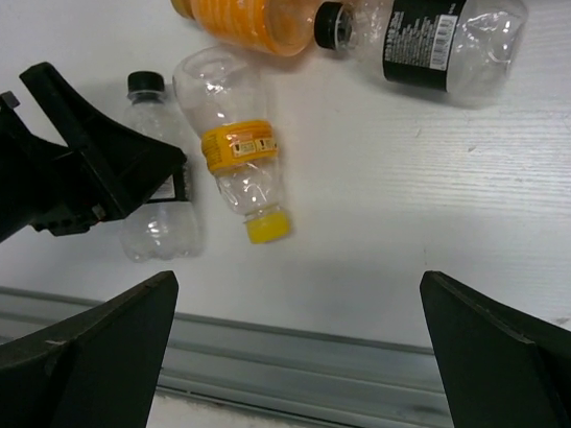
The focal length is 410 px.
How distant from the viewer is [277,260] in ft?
1.124

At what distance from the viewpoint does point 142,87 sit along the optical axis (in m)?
0.341

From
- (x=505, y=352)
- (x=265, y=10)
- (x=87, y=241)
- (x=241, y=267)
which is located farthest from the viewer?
(x=87, y=241)

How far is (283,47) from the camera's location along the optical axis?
289 millimetres

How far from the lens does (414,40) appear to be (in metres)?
0.246

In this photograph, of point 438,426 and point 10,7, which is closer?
point 438,426

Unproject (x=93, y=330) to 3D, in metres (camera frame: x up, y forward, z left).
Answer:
(-0.026, 0.094, 0.044)

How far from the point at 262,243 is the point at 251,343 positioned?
0.088 m

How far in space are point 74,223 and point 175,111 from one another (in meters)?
0.145

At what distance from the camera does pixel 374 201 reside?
1.025ft

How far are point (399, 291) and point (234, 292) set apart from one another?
0.140 metres

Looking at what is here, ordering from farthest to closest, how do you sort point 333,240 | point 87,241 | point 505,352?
point 87,241 > point 333,240 > point 505,352

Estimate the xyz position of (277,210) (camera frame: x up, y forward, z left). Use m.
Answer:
(0.003, 0.335, 0.007)

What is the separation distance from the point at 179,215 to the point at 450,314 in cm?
25.3

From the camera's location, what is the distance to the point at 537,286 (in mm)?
274

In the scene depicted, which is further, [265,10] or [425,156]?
[425,156]

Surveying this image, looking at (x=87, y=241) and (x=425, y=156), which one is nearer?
(x=425, y=156)

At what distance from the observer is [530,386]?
0.249 ft

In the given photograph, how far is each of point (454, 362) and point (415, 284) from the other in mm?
196

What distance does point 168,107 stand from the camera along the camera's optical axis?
0.371 meters

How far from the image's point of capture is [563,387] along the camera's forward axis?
0.066m

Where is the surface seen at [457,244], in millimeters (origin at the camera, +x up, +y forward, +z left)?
(-22, 292, -125)
